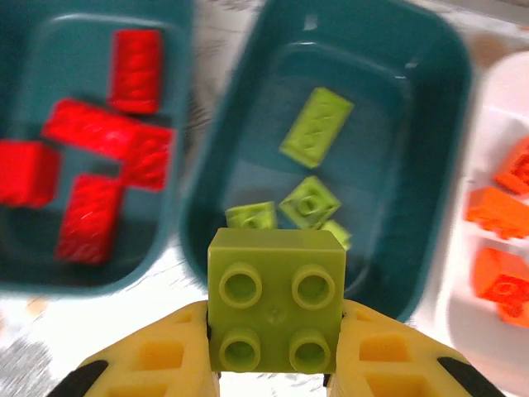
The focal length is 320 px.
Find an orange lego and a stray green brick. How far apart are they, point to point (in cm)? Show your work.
Orange lego: pixel (498, 212), depth ~ 24.8 cm
Stray green brick: pixel (311, 204), depth ~ 25.0 cm
Offset across the image ~ 14.6 cm
Depth offset = 25.0 - 24.8 = 0.2 cm
Distance = sqrt(offset across the image**2 + depth offset**2) = sqrt(14.6**2 + 0.2**2) = 14.6 cm
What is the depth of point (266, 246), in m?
0.074
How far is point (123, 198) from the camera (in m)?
0.259
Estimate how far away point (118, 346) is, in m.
0.068
